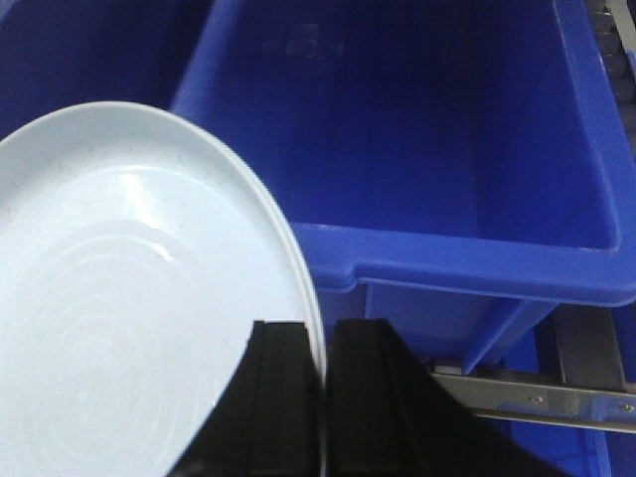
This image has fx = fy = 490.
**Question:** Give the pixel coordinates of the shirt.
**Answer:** I'd need a view that shows the shirt, and this one doesn't.

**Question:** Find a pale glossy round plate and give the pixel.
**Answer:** (130, 318)

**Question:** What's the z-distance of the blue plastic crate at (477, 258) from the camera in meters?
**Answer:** It's about 0.194 m away.

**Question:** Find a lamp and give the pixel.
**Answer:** I can't see the lamp here.

